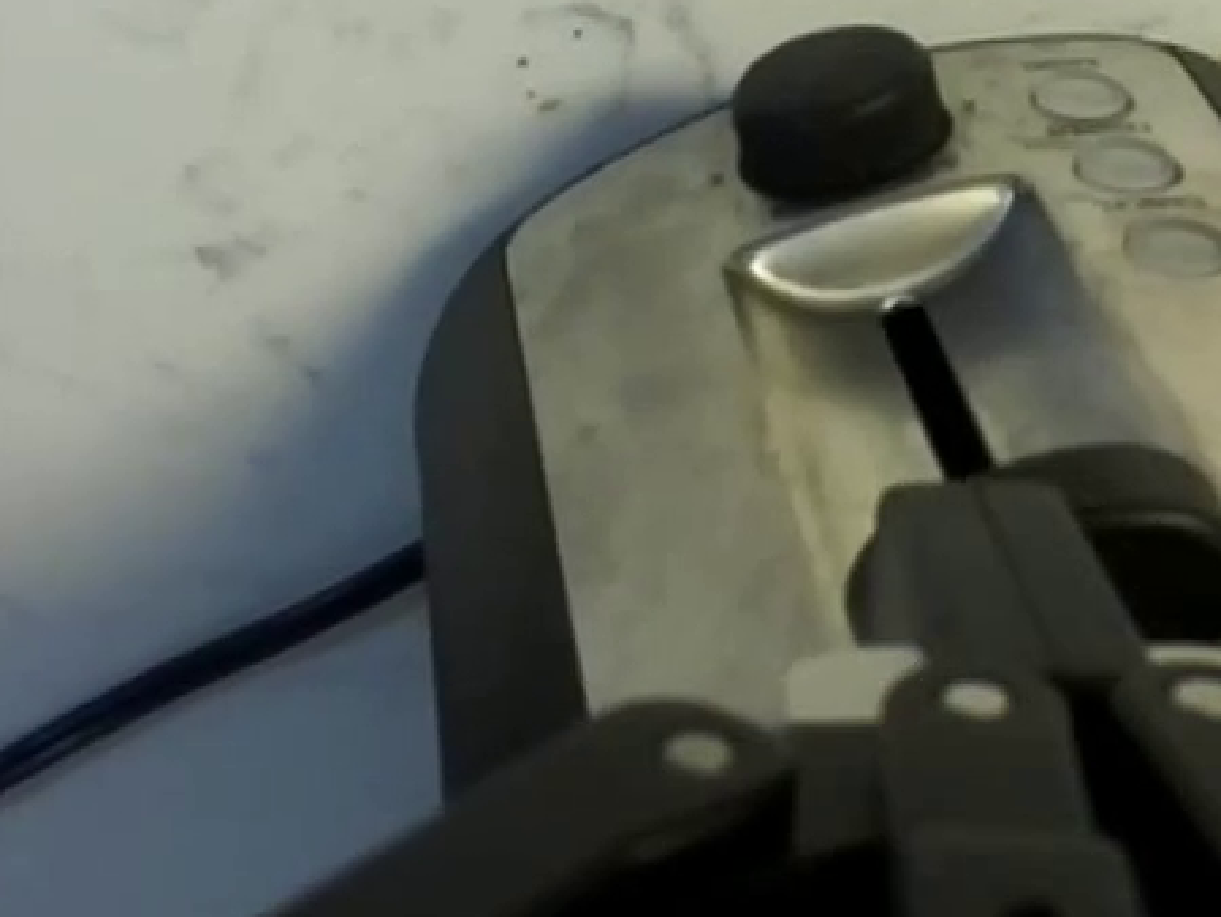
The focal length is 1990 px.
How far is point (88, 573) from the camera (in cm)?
34.5
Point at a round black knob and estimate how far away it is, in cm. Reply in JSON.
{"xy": [1195, 541], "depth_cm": 18.6}
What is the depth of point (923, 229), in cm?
25.8
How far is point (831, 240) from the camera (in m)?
0.258
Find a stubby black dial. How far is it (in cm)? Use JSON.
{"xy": [839, 109], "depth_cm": 25.9}
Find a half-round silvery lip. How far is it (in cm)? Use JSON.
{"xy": [883, 245], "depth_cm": 25.8}
